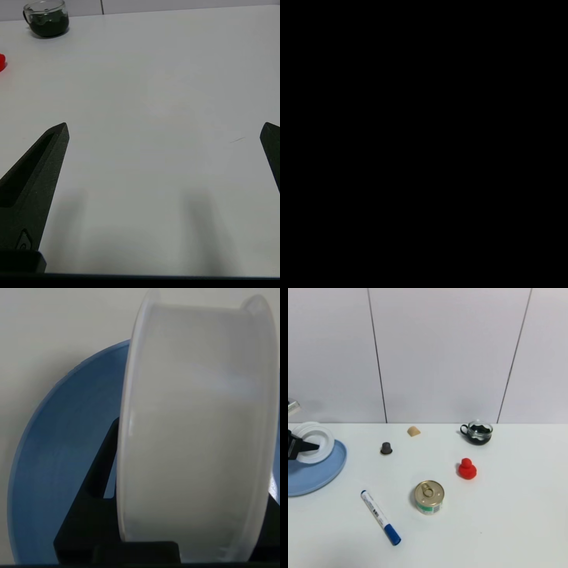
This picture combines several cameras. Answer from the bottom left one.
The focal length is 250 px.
Can you measure the spot at 77,439 to the blue plate at 57,450? ~0.6 inches
Estimate how far from the lens the spot at 2,362 is. ~7.5 inches
Can you tell how far the blue plate at 57,450 is from the camera? ~6.5 inches
Estimate the camera's range to the spot at 20,471. ~5.9 inches
depth from camera for the spot at 114,382 ~6.8 inches
